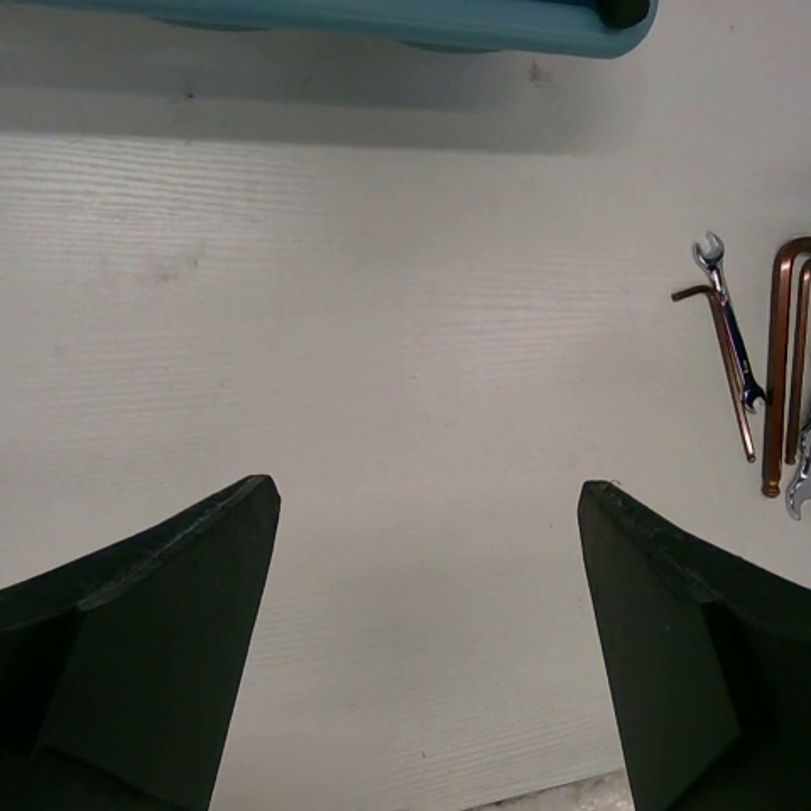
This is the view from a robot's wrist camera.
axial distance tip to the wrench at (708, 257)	26 centimetres
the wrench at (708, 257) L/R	Right
